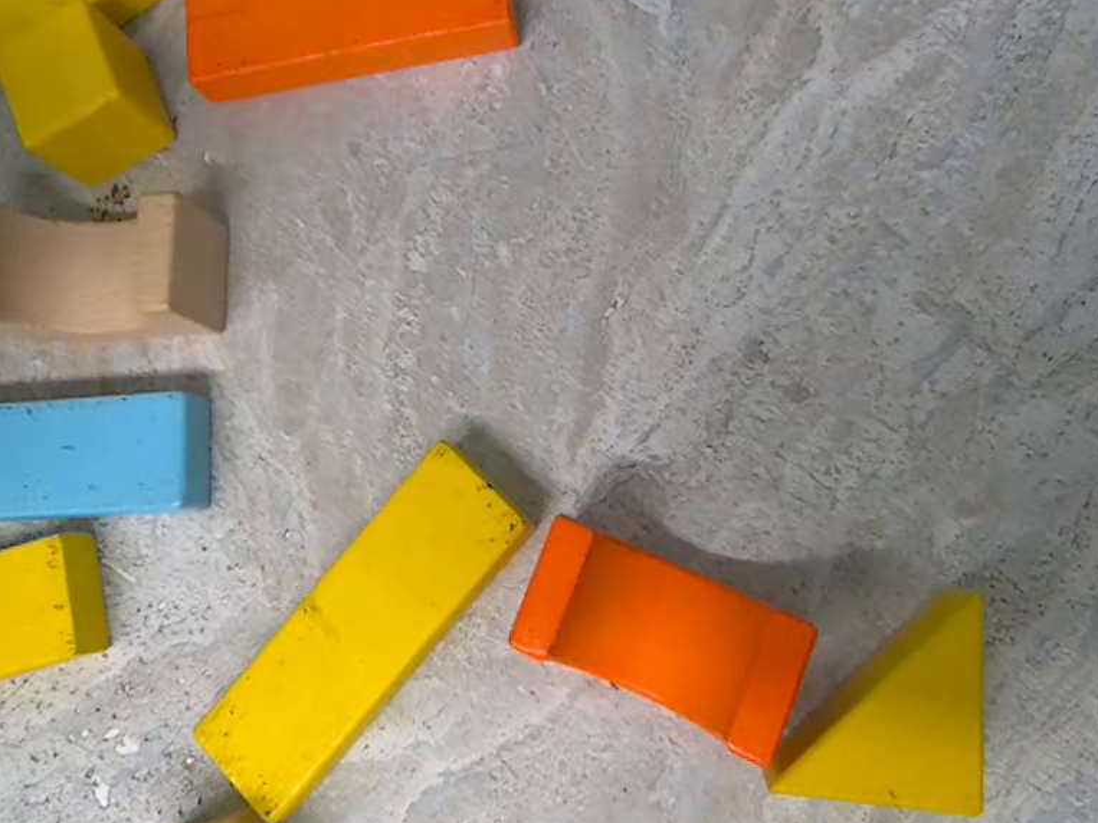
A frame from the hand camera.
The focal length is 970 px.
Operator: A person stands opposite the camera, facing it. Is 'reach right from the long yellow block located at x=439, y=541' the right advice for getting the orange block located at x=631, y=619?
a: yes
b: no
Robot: b
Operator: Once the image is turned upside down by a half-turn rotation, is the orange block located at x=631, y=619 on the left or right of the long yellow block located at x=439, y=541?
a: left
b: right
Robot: a
